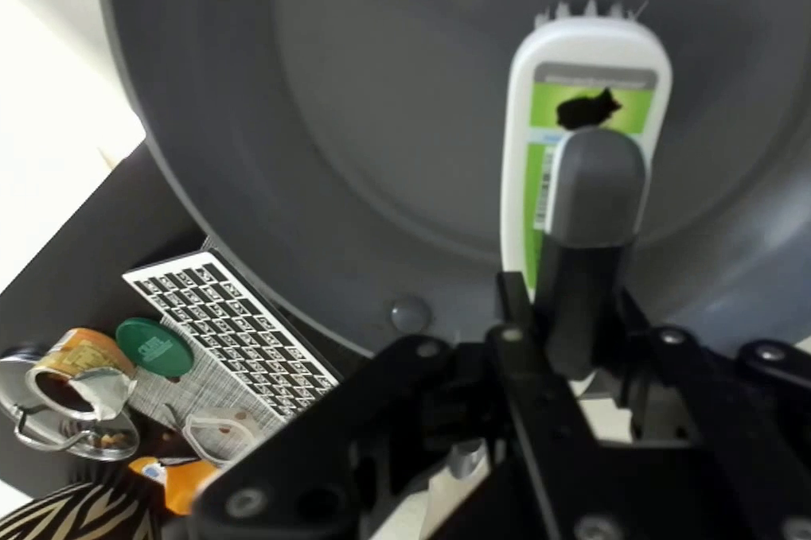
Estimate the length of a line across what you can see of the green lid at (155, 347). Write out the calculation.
True span ~ 9.0 cm
Opposite edges: (118, 327), (191, 368)
Span in the image = sqrt((191 - 118)**2 + (368 - 327)**2) = 84 px
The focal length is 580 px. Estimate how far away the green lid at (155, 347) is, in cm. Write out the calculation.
Depth = focal length * true span / span in the image = 580 * 9.0 / 84 = 62.1 cm
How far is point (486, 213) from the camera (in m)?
0.217
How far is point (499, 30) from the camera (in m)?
0.178
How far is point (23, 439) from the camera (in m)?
0.784
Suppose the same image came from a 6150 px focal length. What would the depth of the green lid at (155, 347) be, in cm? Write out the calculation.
Depth = focal length * true span / span in the image = 6150 * 9.0 / 84 = 658.9 cm
